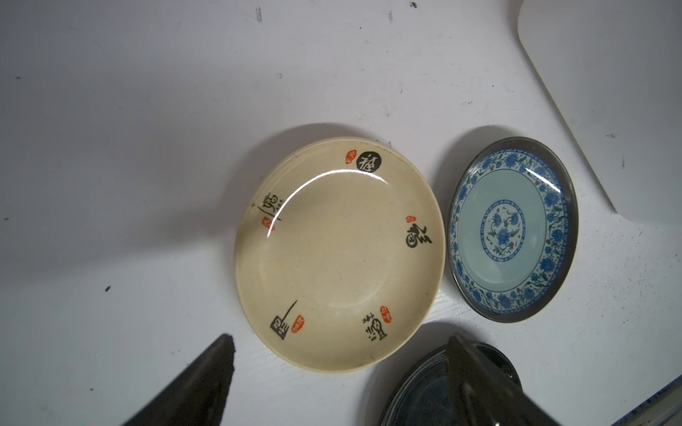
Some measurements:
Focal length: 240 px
The plate located at (339, 244) has a width of 15 cm.
